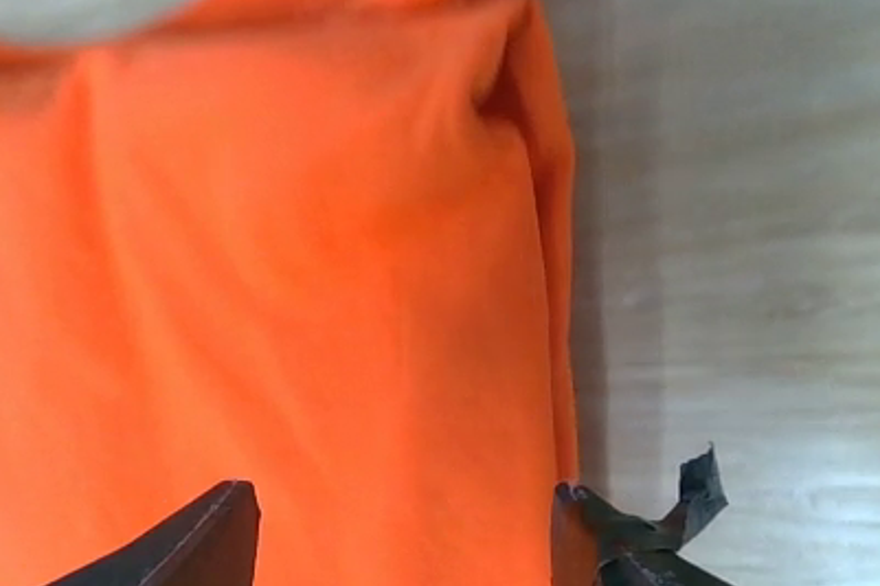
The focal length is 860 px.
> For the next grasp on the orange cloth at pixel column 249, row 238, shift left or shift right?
left
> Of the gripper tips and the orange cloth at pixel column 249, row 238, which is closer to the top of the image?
the orange cloth at pixel column 249, row 238
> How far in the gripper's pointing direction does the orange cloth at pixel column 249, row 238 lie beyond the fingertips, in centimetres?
6.7 centimetres
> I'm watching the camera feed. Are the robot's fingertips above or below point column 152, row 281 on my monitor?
below
